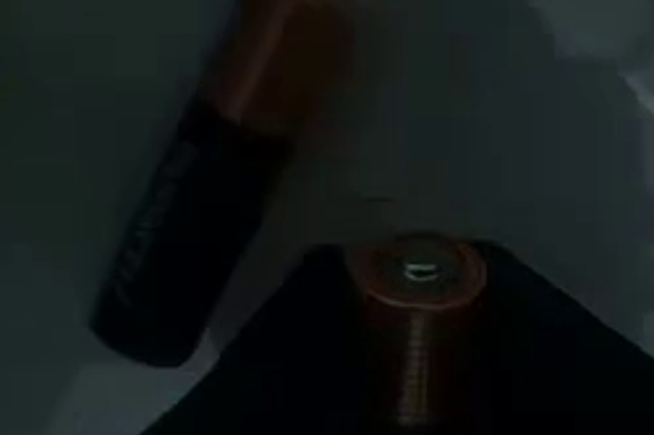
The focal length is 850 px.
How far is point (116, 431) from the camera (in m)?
0.114
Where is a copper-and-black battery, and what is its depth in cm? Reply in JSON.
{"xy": [286, 45], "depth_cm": 9.9}
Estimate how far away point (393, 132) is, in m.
0.106
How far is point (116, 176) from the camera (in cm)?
10.9
